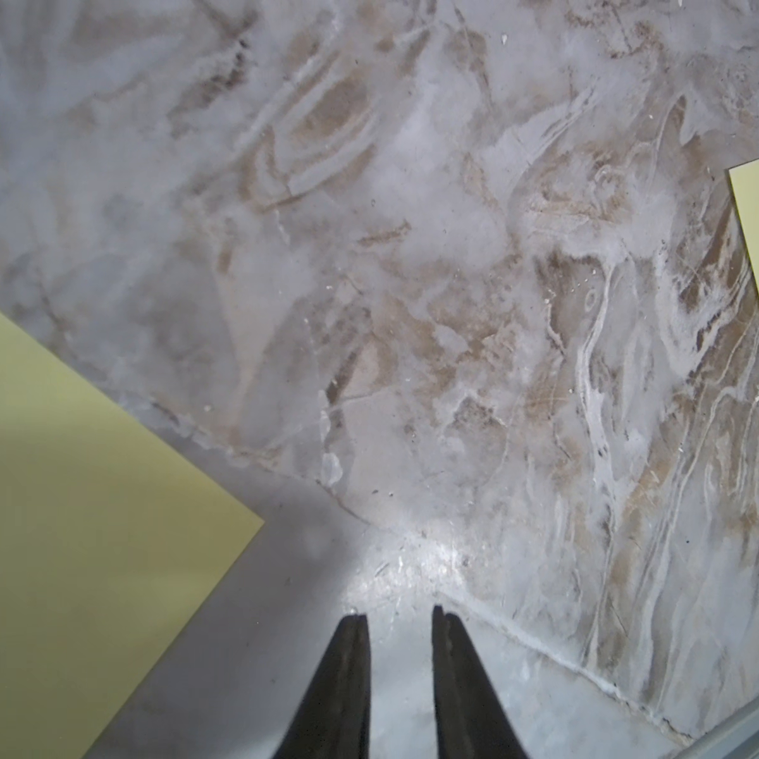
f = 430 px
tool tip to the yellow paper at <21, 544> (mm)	86
